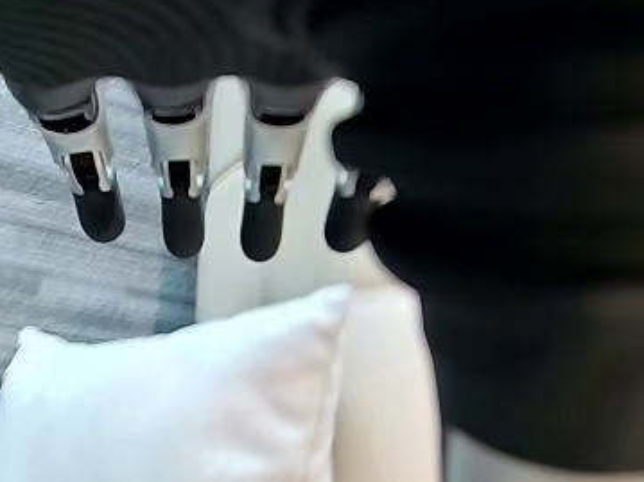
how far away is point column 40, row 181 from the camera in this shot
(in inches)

Roughly 24.9 in.

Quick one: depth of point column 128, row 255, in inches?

Around 26.3 in.

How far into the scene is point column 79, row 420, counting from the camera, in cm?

39.9 cm.

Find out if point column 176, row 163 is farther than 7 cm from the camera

Yes

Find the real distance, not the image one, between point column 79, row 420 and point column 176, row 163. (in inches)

Somewhere around 12.6 in.

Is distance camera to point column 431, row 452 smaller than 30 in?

Yes

